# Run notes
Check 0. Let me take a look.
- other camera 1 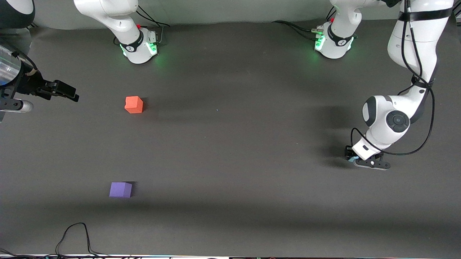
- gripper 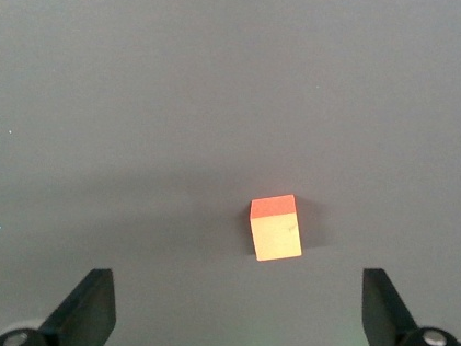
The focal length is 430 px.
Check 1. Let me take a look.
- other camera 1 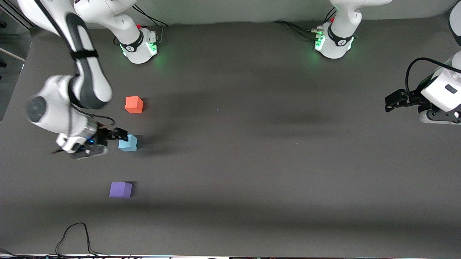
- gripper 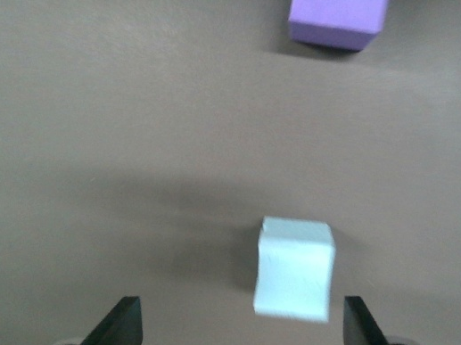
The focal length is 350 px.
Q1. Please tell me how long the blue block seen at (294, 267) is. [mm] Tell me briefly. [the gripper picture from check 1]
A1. Probably 83 mm.

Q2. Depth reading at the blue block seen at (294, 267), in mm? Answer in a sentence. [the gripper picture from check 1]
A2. I'd estimate 259 mm.

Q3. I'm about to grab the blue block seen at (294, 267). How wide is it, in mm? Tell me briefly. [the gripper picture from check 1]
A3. 55 mm

